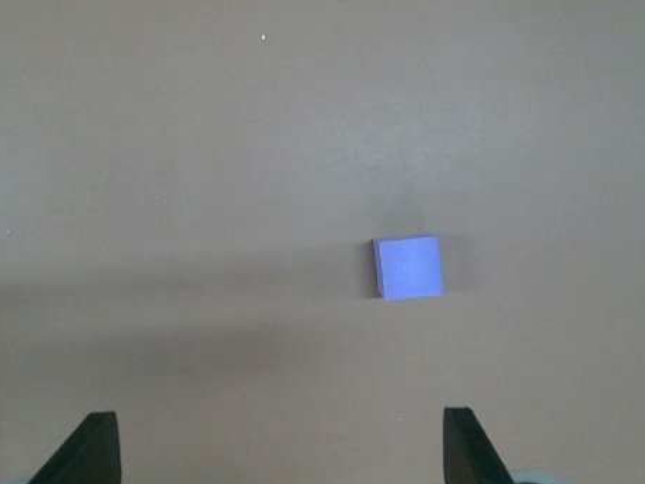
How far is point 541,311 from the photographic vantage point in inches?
24.59

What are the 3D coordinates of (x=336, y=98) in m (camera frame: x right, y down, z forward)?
(0.015, -0.158, 0.604)

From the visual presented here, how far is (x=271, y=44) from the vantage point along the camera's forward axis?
598 millimetres

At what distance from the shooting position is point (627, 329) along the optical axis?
0.628 meters

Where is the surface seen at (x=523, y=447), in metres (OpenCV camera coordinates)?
(0.228, 0.234, 0.635)

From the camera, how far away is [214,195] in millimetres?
608

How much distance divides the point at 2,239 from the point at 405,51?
49.4cm

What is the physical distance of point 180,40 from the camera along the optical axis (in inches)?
23.45

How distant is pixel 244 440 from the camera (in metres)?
0.629

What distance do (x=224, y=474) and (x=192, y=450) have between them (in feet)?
0.147

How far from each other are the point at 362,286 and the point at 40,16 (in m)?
0.466

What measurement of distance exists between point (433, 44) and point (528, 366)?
377mm

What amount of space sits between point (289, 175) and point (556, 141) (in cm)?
30.0

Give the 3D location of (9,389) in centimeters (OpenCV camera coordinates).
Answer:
(-35.3, 16.6, 62.0)

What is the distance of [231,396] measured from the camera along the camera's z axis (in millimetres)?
625

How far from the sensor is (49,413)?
2.041 feet

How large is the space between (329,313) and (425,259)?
5.11 inches

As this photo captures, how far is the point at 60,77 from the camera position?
0.596m
